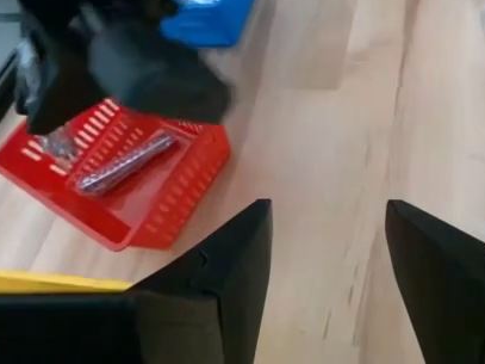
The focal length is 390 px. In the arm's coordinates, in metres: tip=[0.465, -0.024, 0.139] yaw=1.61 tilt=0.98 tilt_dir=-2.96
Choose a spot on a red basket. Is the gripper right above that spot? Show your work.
Red basket: pixel (168, 191)
Where the gripper would land: (366, 323)
Offset right in the image ≈ -0.110 m
Offset up in the image ≈ 0.070 m
Image right, in the arm's axes = (cos(yaw), sin(yaw)) = (cos(1.61), sin(1.61)) = (-0.039, 0.999)
Image up, in the arm's axes = (-sin(yaw), cos(yaw)) = (-0.999, -0.039)
Move = offset right × image right + offset up × image up = -0.110 × (-0.039, 0.999) + 0.070 × (-0.999, -0.039) = (-0.066, -0.113) m
Target = tip + move = (0.465, -0.024) + (-0.066, -0.113) = (0.399, -0.137) m
Length of the move = √((-0.066)² + (-0.113)²) = 0.131 m
Lined up (within 0.02 m)? 0.131 ≥ 0.02, so no
